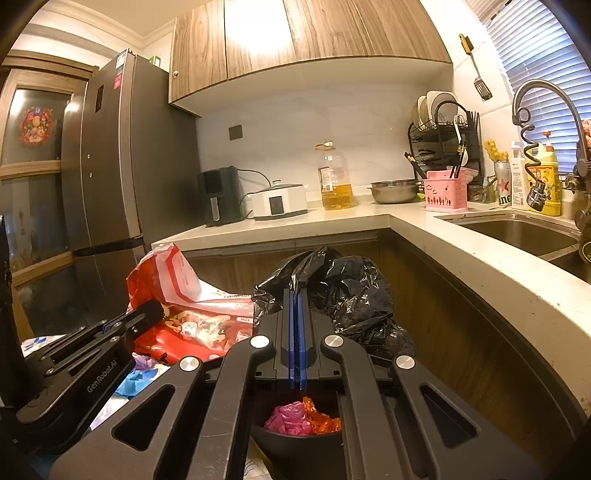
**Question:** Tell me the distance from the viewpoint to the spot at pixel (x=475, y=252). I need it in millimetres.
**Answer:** 241

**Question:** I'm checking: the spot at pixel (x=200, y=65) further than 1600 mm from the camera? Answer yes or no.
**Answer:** no

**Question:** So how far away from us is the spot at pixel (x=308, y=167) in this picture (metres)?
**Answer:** 1.268

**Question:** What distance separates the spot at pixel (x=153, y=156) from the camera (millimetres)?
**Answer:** 896

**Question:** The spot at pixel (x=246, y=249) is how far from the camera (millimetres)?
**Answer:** 836

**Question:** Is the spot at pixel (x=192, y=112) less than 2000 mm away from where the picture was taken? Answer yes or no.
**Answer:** yes

